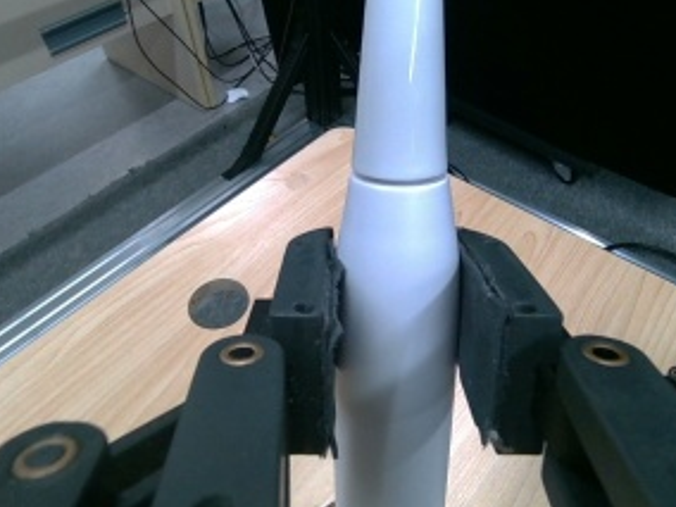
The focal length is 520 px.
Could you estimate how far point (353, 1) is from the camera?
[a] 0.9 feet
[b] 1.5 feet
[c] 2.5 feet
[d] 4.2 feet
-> d
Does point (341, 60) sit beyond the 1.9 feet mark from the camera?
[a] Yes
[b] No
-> a
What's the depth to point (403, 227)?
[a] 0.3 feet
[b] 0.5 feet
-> a
